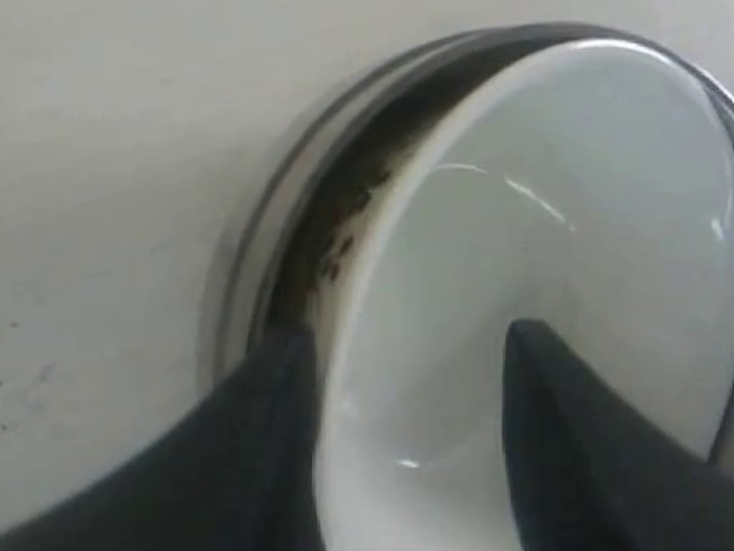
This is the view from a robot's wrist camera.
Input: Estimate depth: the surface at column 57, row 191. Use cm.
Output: Its depth is about 20.4 cm.
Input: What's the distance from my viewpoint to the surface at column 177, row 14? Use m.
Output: About 0.209 m.
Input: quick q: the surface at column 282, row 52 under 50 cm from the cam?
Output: yes
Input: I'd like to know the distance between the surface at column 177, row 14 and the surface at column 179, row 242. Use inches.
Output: Just about 2.3 in.
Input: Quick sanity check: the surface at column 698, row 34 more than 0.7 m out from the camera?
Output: no
